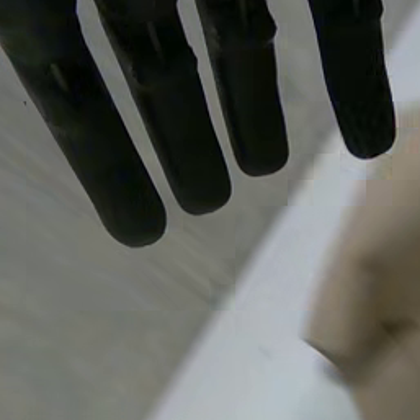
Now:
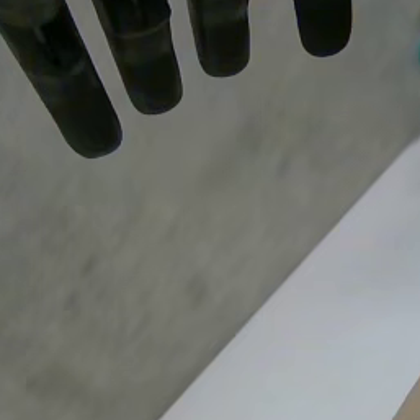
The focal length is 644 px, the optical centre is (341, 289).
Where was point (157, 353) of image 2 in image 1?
[243, 190]
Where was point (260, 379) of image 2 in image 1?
[368, 170]
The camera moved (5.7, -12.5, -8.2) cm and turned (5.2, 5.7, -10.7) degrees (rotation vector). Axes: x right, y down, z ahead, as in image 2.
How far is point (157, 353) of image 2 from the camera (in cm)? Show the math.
In image 1: (243, 190)
Lens distortion: small
With the camera's turn undone = (243, 190) rotated by (-5.2, -5.7, 10.7) degrees = (193, 225)
Shift in y = 225 - 353 = -128 px
Pixels from centre = 225 - 289 = -64 px
Depth = (focal length * move down - pixels from centre * move ahead) / shift = (644 * (-12.5) - (-64) * (-8.2)) / (-128) = (-8050 - 524.8) / (-128) = -8574.8 / (-128) = 67.0 cm
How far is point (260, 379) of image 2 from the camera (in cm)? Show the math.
In image 1: (368, 170)
Lens distortion: small
With the camera's turn undone = (368, 170) rotated by (-5.2, -5.7, 10.7) degrees = (320, 230)
Shift in y = 230 - 379 = -149 px
Pixels from centre = 230 - 289 = -59 px
Depth = (focal length * move down - pixels from centre * move ahead) / shift = (644 * (-12.5) - (-59) * (-8.2)) / (-149) = (-8050 - 483.8) / (-149) = -8533.8 / (-149) = 57.3 cm
